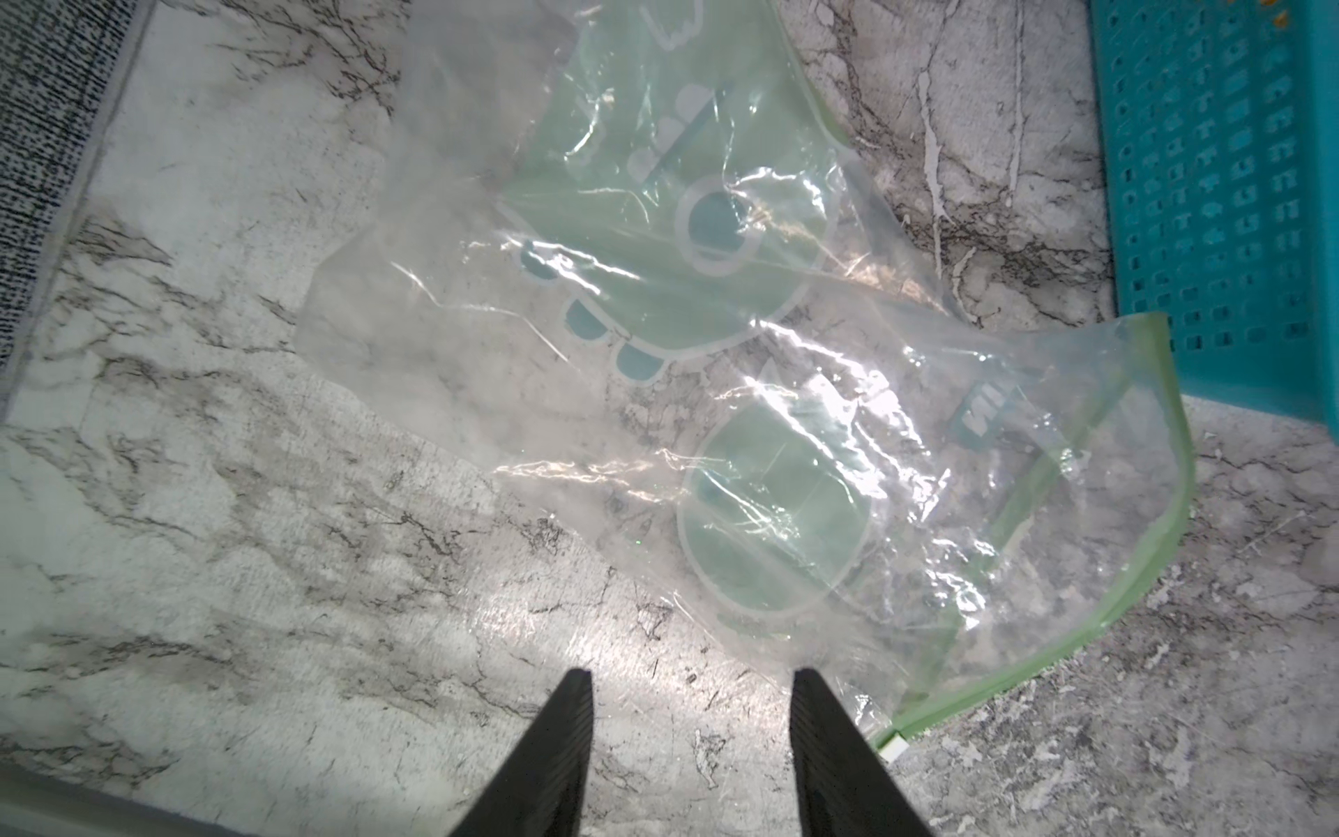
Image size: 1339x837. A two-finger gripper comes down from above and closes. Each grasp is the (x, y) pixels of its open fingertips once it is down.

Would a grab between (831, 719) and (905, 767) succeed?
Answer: No

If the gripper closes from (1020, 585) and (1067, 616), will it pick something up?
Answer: Yes

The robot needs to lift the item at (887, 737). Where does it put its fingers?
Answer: [[983, 590], [1057, 672]]

